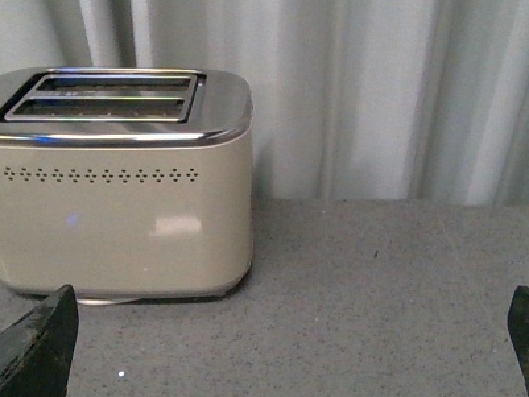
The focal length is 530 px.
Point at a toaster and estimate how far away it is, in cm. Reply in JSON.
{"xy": [114, 187], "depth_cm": 41.8}
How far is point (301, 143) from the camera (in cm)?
64.1
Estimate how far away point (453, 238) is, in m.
0.58
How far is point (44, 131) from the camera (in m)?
0.40
